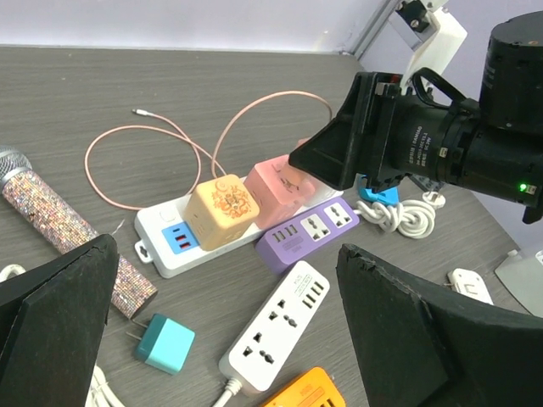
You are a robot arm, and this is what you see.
### Loading items starting from the right side of the image, is the teal plug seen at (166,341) loaded before or after the white power strip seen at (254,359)?
after

### If the white power strip were moved halfway toward the teal plug, would it then be left of the teal plug in the camera's view?
no

